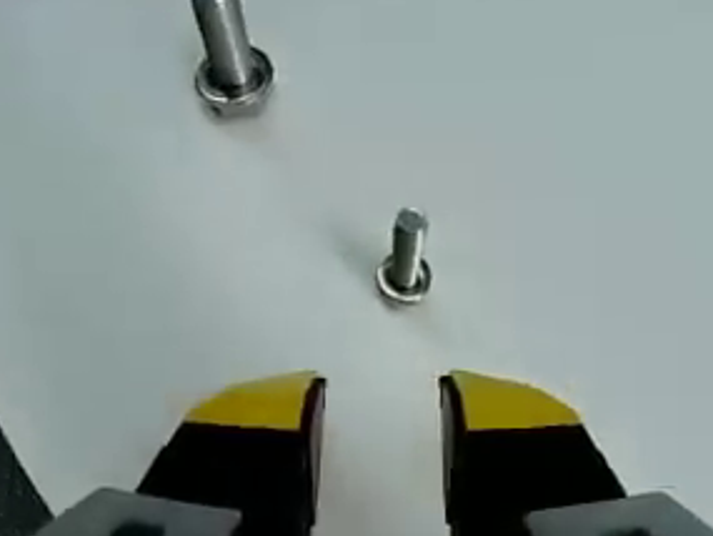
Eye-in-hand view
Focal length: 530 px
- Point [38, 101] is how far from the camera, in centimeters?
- Around 25.1 centimeters.
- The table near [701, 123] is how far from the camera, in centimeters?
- Around 23.9 centimeters.
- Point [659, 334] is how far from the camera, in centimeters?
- Around 20.0 centimeters.
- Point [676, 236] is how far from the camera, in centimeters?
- Around 21.6 centimeters.
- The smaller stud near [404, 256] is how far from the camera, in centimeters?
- Around 17.9 centimeters.
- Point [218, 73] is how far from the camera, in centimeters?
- Around 22.3 centimeters.
